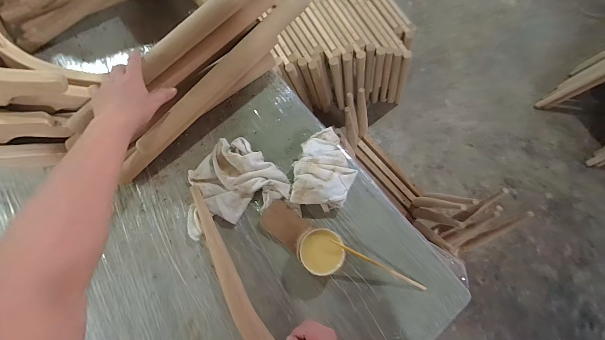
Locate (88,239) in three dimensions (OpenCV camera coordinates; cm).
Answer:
(-20.4, 6.7, 25.3)

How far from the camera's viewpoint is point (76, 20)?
625 mm

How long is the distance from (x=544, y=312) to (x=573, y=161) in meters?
0.84

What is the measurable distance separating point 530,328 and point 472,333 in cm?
27.7

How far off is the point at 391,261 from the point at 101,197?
0.47 metres

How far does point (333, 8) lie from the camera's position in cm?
119.7

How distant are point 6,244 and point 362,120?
35.50 inches

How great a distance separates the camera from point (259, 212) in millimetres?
513

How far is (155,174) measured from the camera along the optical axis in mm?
539

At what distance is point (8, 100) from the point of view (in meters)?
0.44

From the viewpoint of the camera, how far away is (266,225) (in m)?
0.51

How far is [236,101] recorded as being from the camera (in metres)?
0.60

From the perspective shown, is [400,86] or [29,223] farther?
[400,86]

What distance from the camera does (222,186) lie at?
1.716 feet

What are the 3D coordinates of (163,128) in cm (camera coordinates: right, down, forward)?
(-25.8, -7.6, 49.0)

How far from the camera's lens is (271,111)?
0.59m

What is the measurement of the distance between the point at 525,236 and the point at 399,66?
3.429 ft

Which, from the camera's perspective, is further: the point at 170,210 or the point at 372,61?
the point at 372,61

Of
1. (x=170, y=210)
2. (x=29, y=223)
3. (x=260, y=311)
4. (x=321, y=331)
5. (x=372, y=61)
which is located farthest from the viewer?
(x=372, y=61)

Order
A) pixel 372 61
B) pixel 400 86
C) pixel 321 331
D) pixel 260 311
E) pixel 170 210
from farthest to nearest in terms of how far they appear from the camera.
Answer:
pixel 400 86 > pixel 372 61 > pixel 170 210 > pixel 260 311 > pixel 321 331

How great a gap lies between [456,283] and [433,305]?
0.06m

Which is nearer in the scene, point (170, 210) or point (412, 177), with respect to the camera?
point (170, 210)

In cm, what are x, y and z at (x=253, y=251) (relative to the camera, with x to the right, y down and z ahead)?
(-9.3, 15.5, 50.0)
